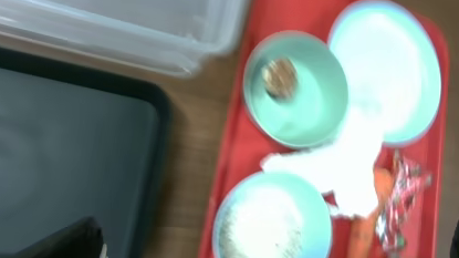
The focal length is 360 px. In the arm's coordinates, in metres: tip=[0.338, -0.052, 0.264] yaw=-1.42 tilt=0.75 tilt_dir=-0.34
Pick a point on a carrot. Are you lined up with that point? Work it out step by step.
Carrot: at (364, 224)
Spot straight below the gripper: (162, 192)
Offset right in the picture ≈ 0.210 m
Offset up in the picture ≈ -0.035 m
Picture right, in the arm's axes = (cos(yaw), sin(yaw)) = (cos(-1.42), sin(-1.42)) = (0.150, -0.989)
Picture up, in the arm's axes = (-sin(yaw), cos(yaw)) = (0.989, 0.150)
Move = offset right × picture right + offset up × picture up = 0.210 × (0.150, -0.989) + (-0.035) × (0.989, 0.150) = (-0.003, -0.213) m
Goal = tip + move = (0.338, -0.052) + (-0.003, -0.213) = (0.335, -0.265) m
Length of the move = √((-0.003)² + (-0.213)²) = 0.213 m
Lined up (within 0.02 m)? 0.213 ≥ 0.02, so no
